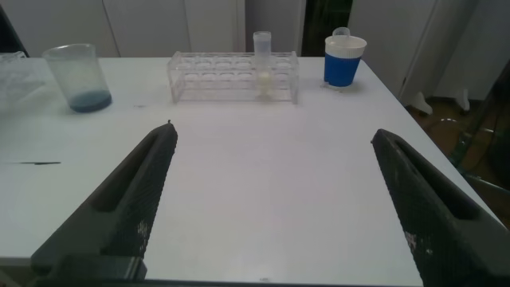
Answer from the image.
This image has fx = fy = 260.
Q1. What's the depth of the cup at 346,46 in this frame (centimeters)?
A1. Roughly 50.1 centimeters from the viewpoint.

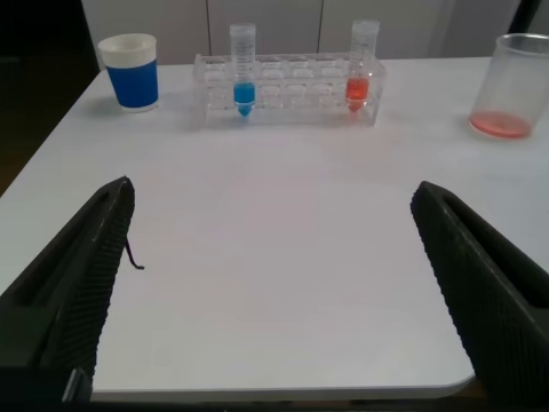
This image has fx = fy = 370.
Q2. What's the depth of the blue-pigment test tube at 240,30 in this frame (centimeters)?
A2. Roughly 44.0 centimeters from the viewpoint.

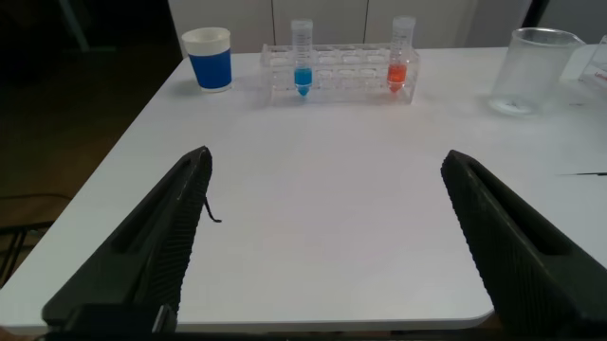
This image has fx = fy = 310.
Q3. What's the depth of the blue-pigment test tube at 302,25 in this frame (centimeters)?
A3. Roughly 43.9 centimeters from the viewpoint.

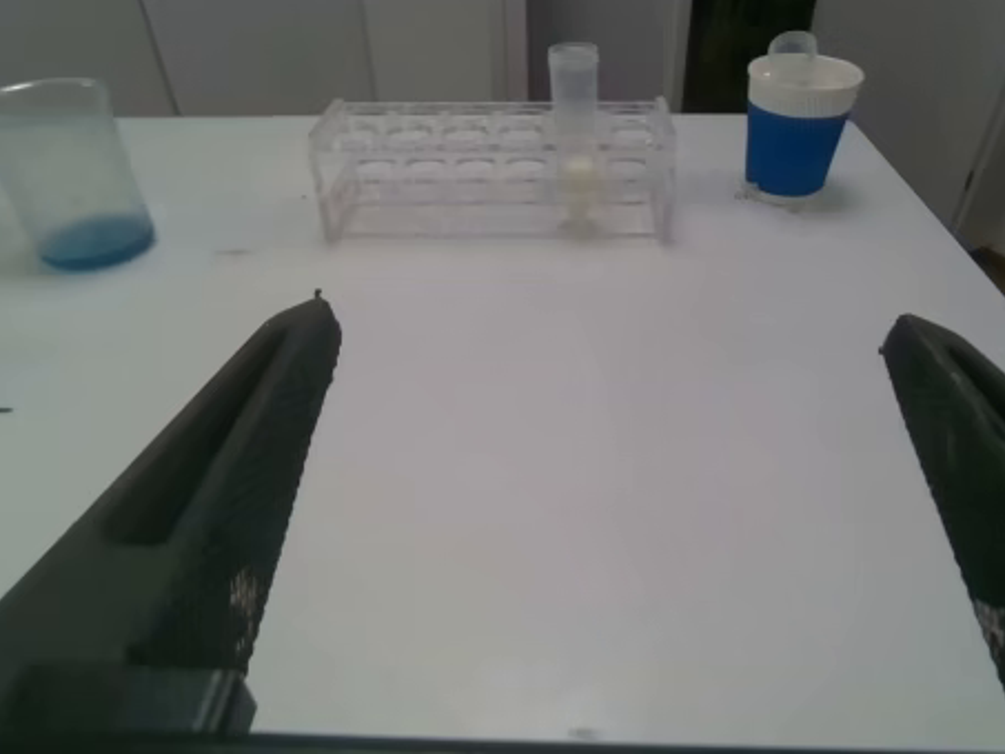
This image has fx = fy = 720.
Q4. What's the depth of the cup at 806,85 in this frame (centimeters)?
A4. Roughly 50.3 centimeters from the viewpoint.

